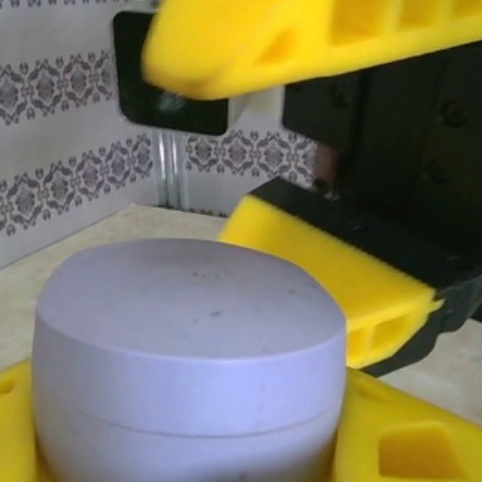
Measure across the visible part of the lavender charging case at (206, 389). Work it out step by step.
True size: about 3.6 cm
Edges: (33, 389), (345, 389)
Apparent size = 345 - 33 = 312 px
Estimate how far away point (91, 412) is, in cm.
6.0
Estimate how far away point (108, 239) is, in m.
0.78
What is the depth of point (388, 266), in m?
0.14
